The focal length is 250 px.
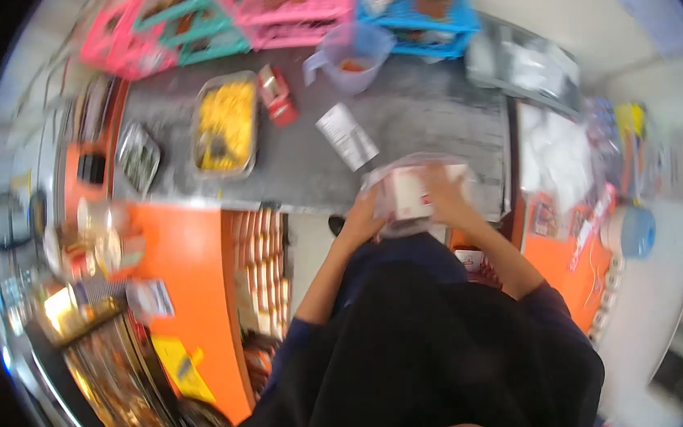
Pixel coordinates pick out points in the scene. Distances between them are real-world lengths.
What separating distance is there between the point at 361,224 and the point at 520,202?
56.1cm

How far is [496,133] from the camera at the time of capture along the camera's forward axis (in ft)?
2.062

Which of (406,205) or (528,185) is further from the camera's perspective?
(528,185)

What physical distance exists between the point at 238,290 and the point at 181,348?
1.261 ft

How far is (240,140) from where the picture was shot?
25.83 inches

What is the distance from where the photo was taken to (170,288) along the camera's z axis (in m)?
0.763

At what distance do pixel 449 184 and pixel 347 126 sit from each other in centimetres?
32.4

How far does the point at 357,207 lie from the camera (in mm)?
507

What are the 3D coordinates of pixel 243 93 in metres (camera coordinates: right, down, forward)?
(-0.289, -0.345, 0.625)

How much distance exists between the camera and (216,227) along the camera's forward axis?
2.354 ft

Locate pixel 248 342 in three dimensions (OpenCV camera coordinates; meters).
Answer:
(-0.526, 0.704, 1.177)

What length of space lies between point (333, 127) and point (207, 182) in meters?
0.422

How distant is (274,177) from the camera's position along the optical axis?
70.6 centimetres

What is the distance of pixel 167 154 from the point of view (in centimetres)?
68.5

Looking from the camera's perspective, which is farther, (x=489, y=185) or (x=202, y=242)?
(x=202, y=242)

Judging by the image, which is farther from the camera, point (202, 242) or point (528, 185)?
point (202, 242)

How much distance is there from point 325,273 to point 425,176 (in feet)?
0.936

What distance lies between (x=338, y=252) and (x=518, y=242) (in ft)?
2.044

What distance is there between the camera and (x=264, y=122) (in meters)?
0.647

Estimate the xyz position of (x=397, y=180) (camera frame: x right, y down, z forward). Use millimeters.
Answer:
(119, -71, 523)

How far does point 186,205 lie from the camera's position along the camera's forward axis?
722 mm
